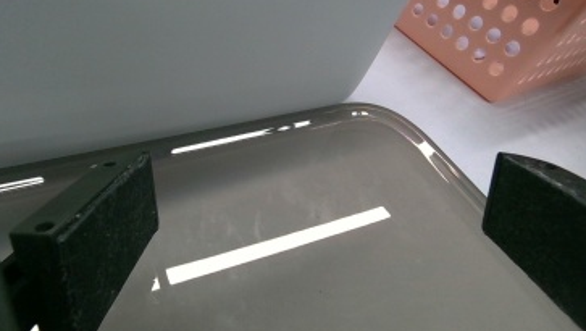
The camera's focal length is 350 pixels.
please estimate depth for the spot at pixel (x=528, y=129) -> around 0.244 m
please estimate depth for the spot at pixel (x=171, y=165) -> around 0.138 m
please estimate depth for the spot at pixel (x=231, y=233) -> around 0.129 m
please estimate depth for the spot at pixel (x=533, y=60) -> around 0.224 m
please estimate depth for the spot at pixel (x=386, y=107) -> around 0.212 m
